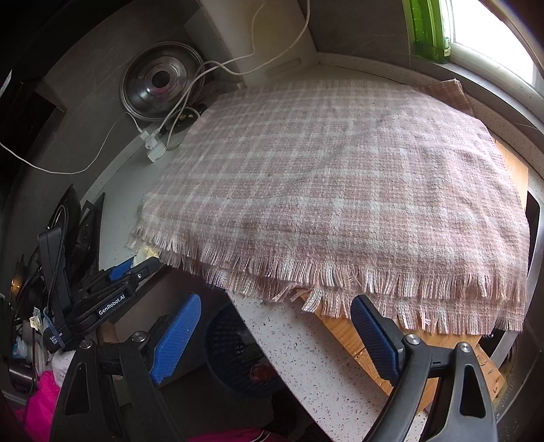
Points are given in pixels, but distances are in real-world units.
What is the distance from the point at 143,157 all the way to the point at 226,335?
61.4 centimetres

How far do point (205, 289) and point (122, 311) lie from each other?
0.217m

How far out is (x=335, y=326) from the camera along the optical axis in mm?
167

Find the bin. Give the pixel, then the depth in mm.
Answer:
(237, 354), 567 mm

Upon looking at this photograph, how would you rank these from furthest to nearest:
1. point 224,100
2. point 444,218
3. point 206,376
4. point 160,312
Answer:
1. point 206,376
2. point 224,100
3. point 160,312
4. point 444,218

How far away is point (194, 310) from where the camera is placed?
0.103 m

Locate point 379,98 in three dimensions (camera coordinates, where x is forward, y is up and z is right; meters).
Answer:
(0.319, 0.282, 0.216)

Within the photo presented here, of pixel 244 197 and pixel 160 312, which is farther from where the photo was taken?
pixel 160 312

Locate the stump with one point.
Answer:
(146, 254)

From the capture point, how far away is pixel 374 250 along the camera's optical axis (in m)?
0.179

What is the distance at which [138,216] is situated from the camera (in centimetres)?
38.4

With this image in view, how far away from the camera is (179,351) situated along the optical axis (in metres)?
0.079

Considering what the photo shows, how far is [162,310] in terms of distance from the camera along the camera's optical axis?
430 millimetres

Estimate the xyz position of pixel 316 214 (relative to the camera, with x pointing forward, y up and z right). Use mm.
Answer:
(220, 23, 45)

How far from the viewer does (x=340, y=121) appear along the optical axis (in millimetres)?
309

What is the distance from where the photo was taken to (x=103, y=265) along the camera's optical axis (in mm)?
360

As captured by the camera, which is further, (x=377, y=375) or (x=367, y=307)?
(x=377, y=375)

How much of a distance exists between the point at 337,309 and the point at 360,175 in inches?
6.07

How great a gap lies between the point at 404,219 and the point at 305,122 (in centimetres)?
25.1
